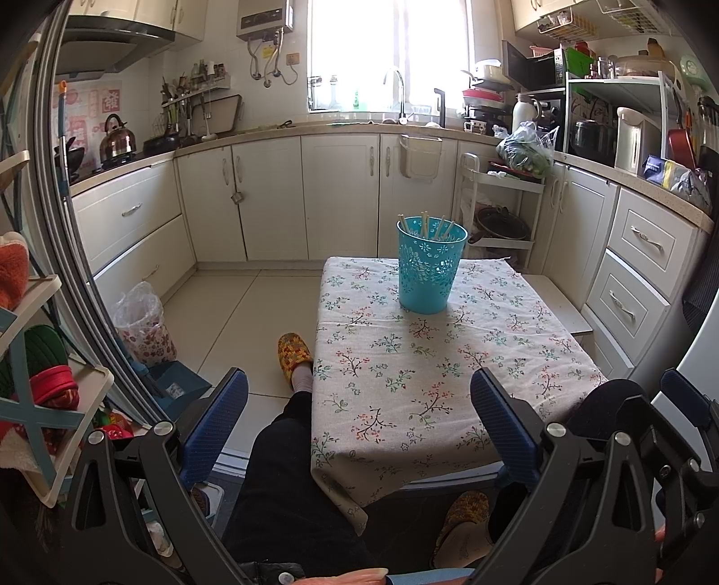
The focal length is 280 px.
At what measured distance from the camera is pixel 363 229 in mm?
1379

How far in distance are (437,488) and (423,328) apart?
45.8 cm

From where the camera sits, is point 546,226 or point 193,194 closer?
point 546,226

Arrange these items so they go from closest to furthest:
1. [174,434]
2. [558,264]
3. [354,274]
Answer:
[174,434], [354,274], [558,264]

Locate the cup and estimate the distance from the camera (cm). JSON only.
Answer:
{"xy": [431, 269], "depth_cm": 46.7}

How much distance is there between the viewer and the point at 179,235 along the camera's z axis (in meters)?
1.323

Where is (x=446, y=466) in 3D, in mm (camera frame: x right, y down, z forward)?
(121, 235, 306)

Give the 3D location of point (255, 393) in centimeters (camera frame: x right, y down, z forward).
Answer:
(-34.8, 34.3, 85.0)

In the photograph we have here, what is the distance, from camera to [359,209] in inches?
52.06

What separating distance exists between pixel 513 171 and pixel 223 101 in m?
1.809

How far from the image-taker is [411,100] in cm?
147.9

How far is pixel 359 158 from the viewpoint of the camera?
118.0cm

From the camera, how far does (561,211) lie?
863 mm

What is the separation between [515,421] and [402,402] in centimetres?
30.1

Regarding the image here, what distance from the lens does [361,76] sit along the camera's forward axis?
1.395 meters

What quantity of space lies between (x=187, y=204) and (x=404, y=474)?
5.324 ft

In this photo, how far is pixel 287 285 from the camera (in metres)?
1.411

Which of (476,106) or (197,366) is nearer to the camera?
(197,366)
